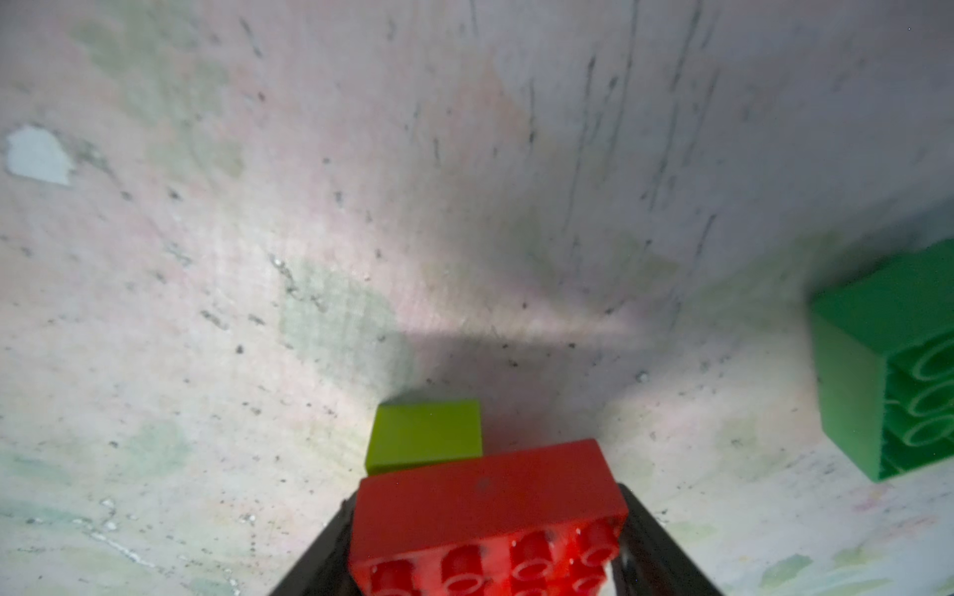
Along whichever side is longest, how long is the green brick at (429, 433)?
0.028 m
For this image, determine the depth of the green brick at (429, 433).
0.087 m
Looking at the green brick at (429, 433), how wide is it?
0.016 m
